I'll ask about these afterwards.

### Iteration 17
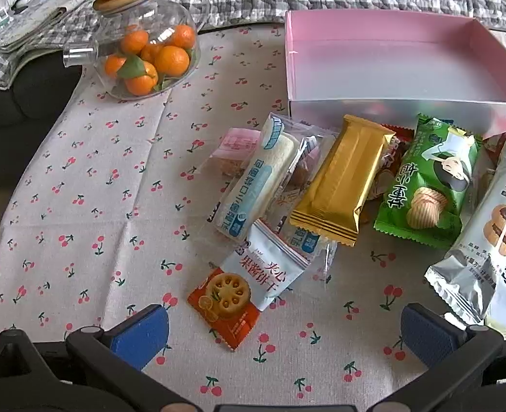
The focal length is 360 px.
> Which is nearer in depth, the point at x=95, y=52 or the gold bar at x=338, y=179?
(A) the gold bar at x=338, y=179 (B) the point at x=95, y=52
A
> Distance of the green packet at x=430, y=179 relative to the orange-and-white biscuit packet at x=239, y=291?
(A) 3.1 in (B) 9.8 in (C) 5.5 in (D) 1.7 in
C

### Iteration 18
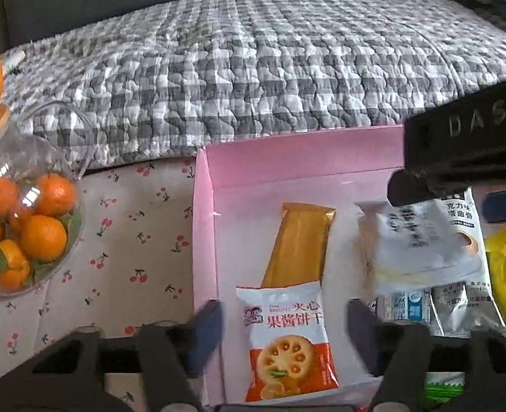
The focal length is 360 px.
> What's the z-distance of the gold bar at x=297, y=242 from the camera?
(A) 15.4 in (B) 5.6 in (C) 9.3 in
C
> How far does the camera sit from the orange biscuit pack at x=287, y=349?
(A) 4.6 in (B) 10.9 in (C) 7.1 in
C

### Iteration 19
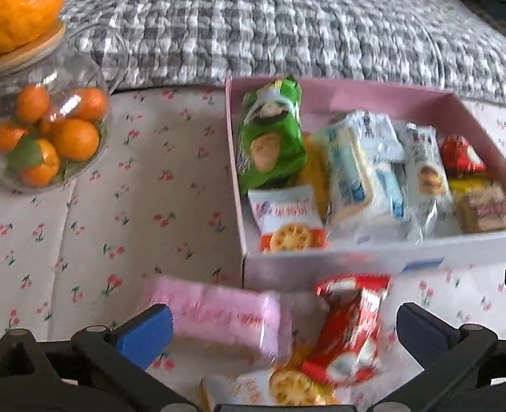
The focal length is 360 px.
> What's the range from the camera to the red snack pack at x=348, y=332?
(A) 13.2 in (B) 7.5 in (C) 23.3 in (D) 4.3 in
B
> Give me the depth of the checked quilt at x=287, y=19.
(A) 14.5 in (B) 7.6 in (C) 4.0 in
A
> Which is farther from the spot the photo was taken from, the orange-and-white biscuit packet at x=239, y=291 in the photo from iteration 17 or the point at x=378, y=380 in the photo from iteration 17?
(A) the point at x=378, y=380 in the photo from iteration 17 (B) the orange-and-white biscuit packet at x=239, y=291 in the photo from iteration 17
B
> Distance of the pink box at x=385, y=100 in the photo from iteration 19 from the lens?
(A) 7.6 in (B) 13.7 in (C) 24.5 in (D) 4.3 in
B
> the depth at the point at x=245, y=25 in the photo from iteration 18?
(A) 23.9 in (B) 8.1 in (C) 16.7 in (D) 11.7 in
C
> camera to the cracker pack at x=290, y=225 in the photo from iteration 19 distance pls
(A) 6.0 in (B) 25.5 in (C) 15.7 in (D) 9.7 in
D
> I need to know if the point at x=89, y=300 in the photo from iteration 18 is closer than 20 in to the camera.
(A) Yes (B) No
A
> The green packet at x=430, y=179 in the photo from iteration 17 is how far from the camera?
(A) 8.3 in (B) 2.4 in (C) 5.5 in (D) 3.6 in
A
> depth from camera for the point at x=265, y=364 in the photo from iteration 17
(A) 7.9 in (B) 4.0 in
A
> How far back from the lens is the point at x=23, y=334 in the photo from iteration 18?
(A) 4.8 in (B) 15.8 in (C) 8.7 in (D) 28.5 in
C
